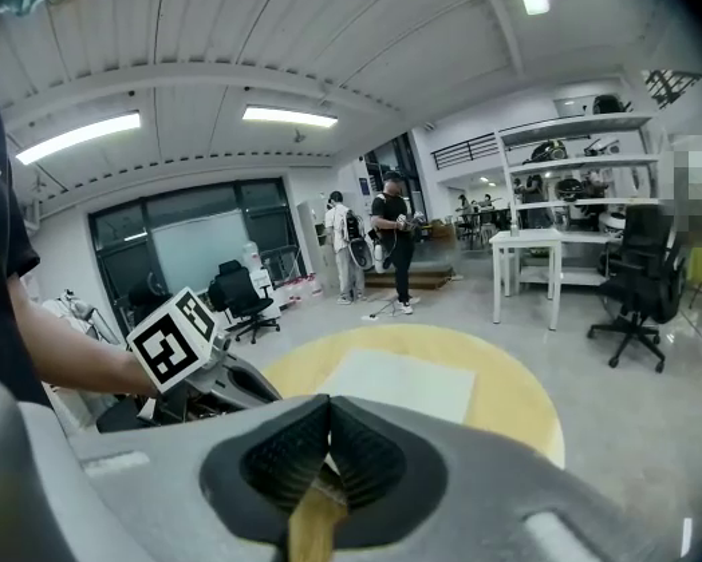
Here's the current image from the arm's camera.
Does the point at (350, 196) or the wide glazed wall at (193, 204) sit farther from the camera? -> point at (350, 196)
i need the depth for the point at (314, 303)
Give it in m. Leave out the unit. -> 3.67
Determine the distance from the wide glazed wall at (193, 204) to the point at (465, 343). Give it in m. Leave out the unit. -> 4.12
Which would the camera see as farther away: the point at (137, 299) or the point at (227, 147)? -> point at (227, 147)
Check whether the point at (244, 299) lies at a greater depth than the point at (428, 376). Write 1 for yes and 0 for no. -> 1
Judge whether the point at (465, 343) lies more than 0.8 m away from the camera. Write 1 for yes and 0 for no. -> 0
